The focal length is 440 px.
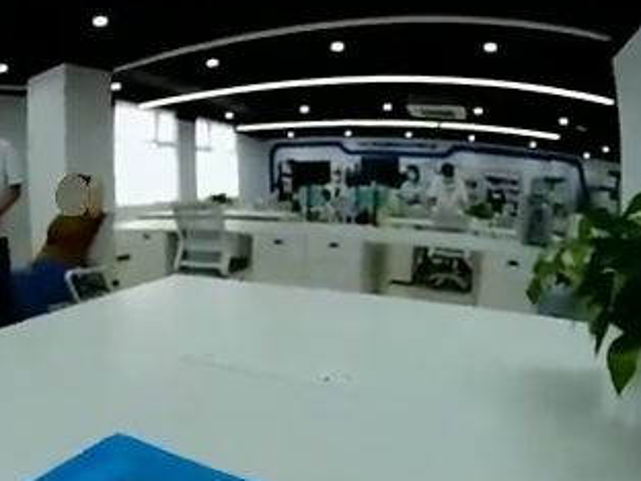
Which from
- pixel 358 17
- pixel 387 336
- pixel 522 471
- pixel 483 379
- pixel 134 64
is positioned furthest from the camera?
pixel 134 64

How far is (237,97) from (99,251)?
3.959m

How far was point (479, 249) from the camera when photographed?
2641 millimetres

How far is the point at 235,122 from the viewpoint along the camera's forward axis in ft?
19.221

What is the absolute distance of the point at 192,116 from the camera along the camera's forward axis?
5790mm

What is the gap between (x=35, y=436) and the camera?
14.62 inches

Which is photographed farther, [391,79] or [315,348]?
[391,79]

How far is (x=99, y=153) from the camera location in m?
4.188

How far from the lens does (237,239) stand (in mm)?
3263

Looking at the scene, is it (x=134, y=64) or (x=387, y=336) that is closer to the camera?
(x=387, y=336)

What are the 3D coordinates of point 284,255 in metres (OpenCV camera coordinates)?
(-0.246, 0.107, 2.975)

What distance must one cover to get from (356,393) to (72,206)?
2224mm

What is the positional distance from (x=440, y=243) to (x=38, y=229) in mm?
3960

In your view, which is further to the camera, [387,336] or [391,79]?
[391,79]

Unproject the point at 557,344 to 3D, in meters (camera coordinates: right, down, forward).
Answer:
(0.519, 0.193, 0.813)

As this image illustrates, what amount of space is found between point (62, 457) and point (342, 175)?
5717 millimetres

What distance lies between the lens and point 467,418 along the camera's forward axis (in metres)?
0.508

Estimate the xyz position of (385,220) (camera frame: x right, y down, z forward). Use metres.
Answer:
(0.850, -0.263, 5.642)

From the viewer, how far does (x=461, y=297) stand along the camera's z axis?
14.891ft

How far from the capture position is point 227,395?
539 millimetres

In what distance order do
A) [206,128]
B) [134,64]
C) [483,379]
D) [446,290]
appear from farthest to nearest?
[206,128], [446,290], [134,64], [483,379]

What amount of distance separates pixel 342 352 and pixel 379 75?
484.9 centimetres

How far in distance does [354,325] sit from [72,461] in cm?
67.0
